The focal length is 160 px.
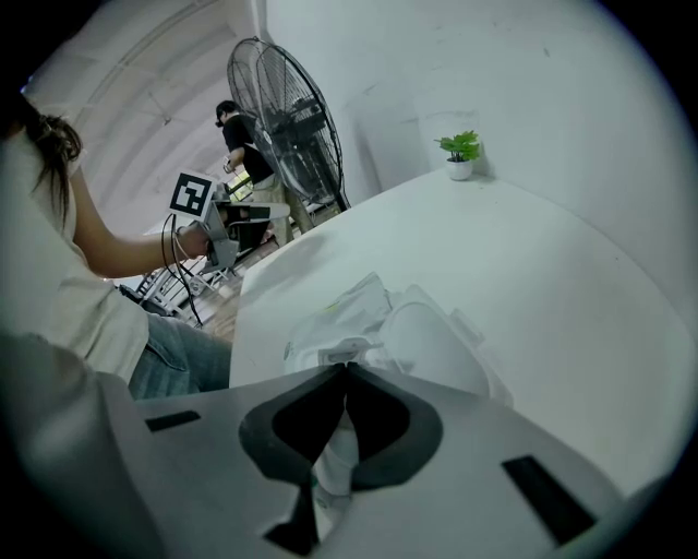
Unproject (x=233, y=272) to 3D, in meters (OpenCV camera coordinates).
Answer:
(-1.853, -0.163, 2.331)

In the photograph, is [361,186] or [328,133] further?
[361,186]

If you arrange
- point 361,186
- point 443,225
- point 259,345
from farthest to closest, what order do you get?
point 361,186 → point 443,225 → point 259,345

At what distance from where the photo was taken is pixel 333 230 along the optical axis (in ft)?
1.05

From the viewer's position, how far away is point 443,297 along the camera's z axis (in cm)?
15.3

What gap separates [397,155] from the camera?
1.651 ft

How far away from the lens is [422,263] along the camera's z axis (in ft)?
0.62

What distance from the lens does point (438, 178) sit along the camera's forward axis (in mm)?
324

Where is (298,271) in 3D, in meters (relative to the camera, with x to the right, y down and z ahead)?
(-0.087, -0.019, 0.271)

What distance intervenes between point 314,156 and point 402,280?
2.356 ft

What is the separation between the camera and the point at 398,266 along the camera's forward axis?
200mm

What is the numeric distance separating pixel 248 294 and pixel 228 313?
188.8 centimetres

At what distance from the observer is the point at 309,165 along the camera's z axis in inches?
25.07

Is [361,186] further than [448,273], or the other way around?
[361,186]

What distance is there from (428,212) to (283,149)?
693 mm

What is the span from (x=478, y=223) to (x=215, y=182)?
15.00 inches

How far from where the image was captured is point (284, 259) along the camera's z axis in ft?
1.04
